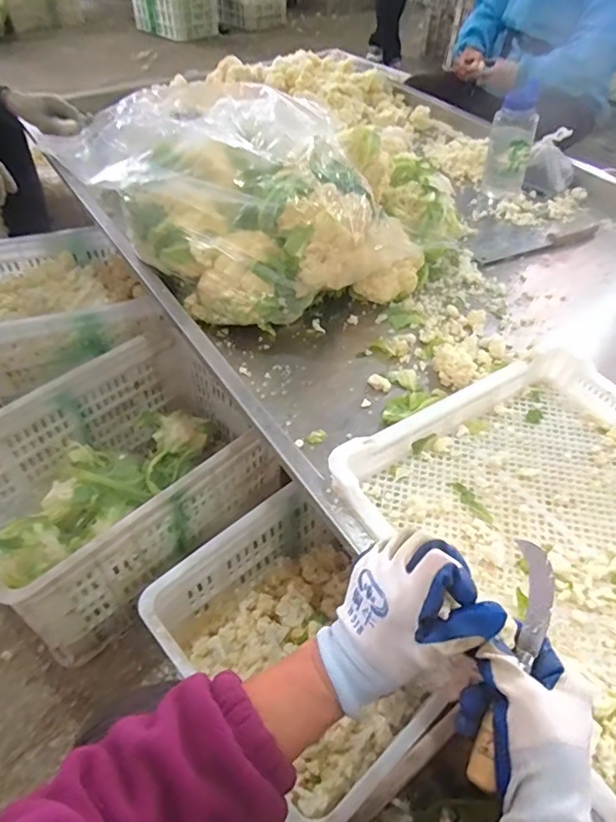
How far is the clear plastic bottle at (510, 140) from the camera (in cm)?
114.0
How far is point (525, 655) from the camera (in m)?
0.378
